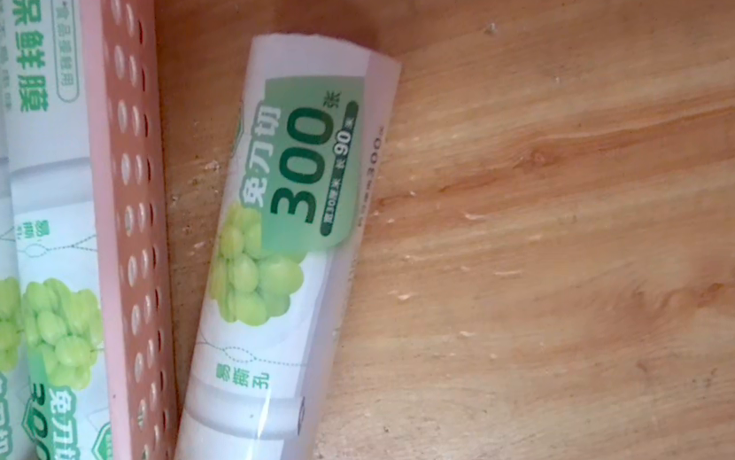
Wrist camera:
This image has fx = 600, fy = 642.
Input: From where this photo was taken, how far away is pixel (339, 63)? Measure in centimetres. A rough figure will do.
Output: 18
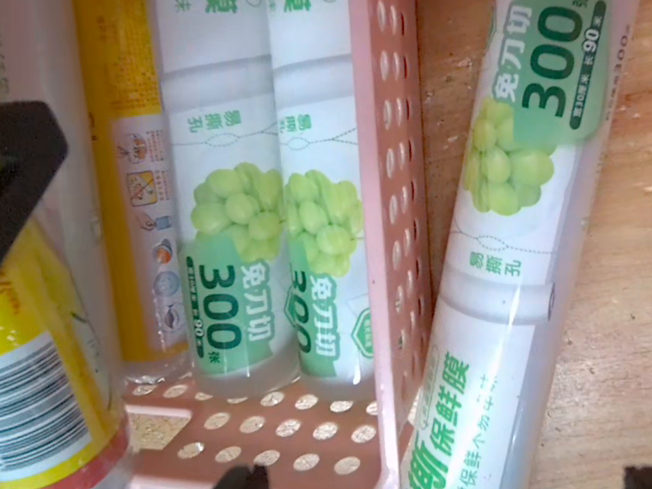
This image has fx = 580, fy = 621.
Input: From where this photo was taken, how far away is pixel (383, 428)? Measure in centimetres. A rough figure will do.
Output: 18
